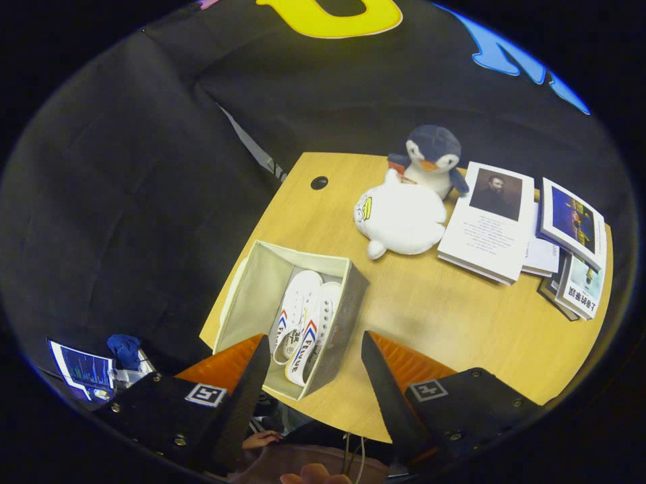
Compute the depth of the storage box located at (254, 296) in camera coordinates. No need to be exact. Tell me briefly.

The camera is separated from the storage box located at (254, 296) by 38 cm.

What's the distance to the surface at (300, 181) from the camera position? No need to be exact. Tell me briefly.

The surface at (300, 181) sits 67 cm from the camera.

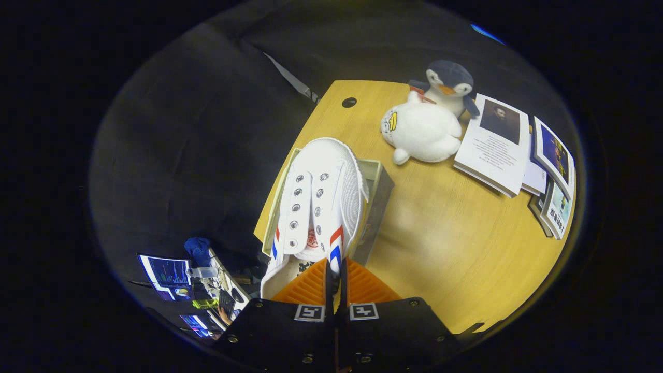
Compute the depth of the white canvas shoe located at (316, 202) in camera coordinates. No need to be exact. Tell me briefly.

The camera is separated from the white canvas shoe located at (316, 202) by 15 cm.

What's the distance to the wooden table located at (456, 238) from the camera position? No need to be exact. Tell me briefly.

The wooden table located at (456, 238) sits 30 cm from the camera.

